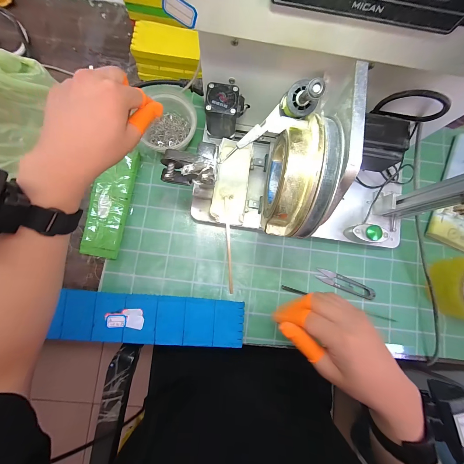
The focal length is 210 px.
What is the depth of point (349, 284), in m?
0.354
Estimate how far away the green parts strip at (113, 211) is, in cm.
34.4
